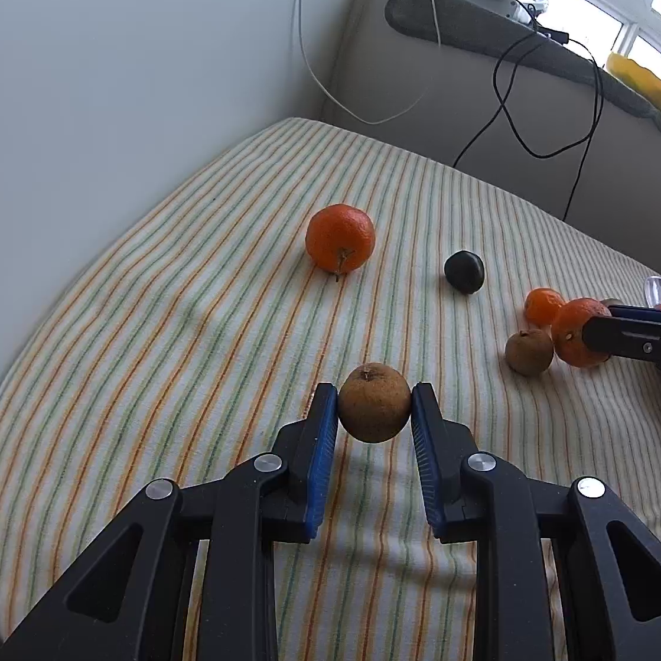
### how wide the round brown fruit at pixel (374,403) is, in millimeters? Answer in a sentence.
The round brown fruit at pixel (374,403) is roughly 24 millimeters across.

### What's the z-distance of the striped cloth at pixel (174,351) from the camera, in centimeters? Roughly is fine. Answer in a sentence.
From the viewpoint of this photo, the striped cloth at pixel (174,351) is 13 centimeters away.

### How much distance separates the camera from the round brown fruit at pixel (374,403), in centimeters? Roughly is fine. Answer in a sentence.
The estimated depth of the round brown fruit at pixel (374,403) from the camera is 11 centimeters.

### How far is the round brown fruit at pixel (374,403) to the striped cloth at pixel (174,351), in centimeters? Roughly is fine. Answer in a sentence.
In the real scene, the round brown fruit at pixel (374,403) and the striped cloth at pixel (174,351) are separated by 9 centimeters, point to point.

